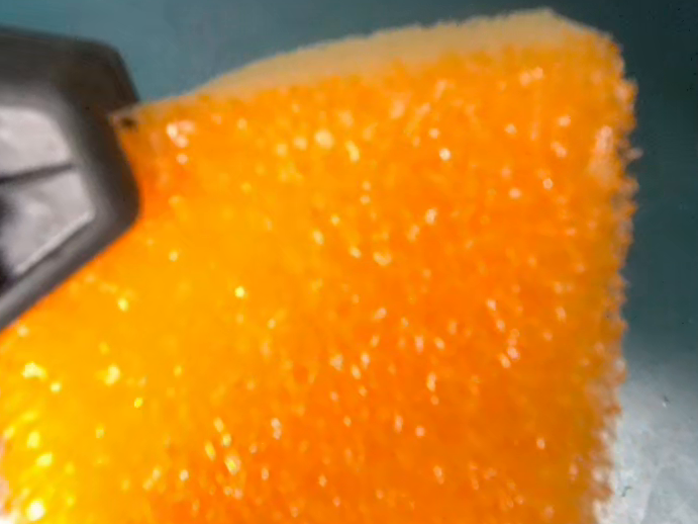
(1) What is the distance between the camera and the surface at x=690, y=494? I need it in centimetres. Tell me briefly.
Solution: Maybe 17.0 centimetres.
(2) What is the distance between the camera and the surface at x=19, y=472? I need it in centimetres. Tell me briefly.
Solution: Maybe 7.2 centimetres.
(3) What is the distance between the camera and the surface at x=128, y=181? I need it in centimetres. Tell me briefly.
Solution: Maybe 6.3 centimetres.
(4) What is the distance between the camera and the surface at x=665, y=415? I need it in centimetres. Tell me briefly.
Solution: Maybe 16.9 centimetres.
